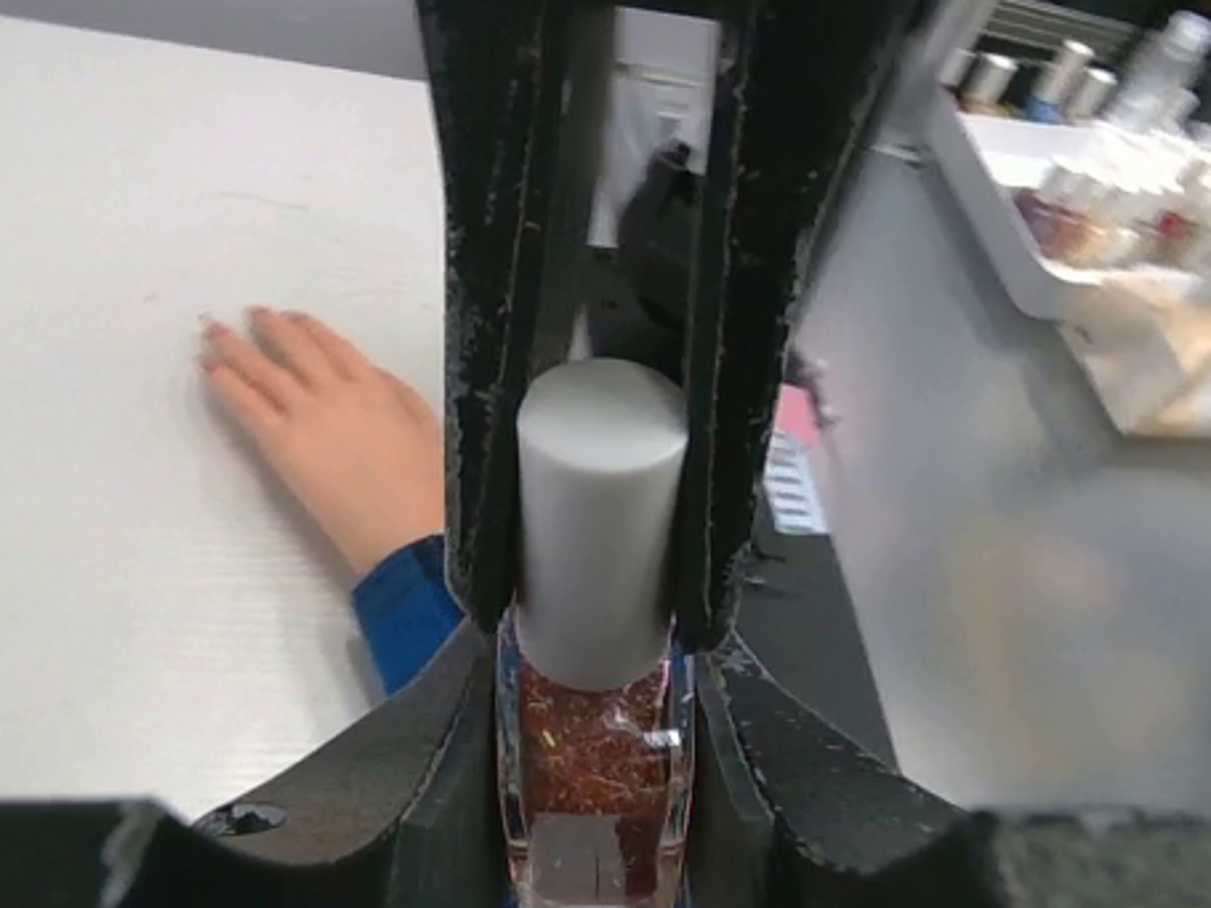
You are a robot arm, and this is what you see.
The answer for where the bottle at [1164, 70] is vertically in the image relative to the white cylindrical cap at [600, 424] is up.
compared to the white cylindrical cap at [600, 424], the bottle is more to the right in this shot.
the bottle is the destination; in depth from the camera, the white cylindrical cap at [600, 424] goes farther
